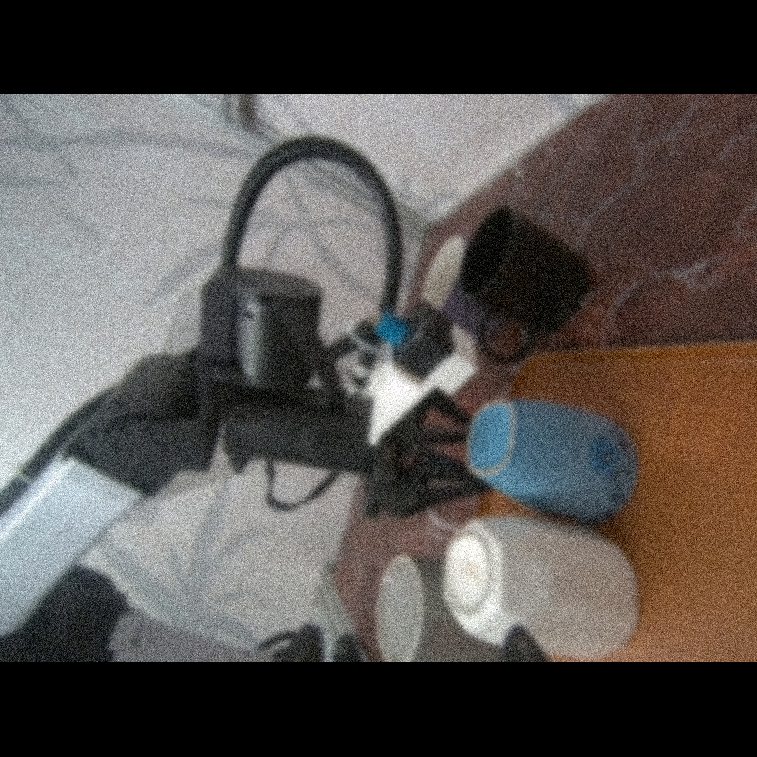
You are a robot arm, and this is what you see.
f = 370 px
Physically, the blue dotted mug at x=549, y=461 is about 12 cm in length.
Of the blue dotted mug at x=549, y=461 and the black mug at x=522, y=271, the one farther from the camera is the black mug.
